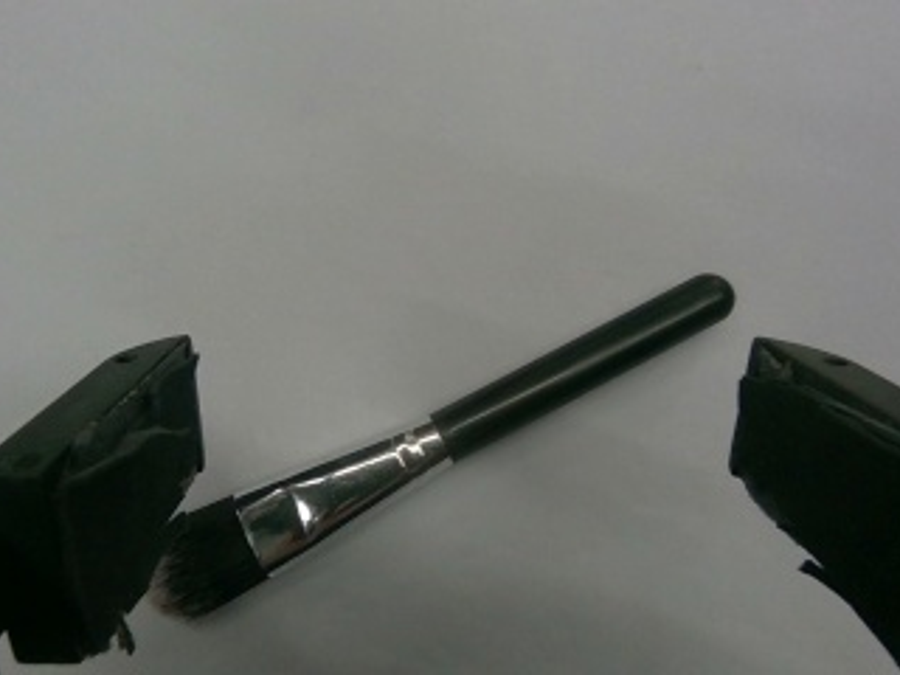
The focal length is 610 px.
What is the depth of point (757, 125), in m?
0.157
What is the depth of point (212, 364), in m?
0.145
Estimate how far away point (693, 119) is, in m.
0.158
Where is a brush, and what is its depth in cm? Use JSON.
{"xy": [260, 527], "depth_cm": 12.8}
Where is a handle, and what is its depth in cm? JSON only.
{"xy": [530, 392], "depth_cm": 13.4}
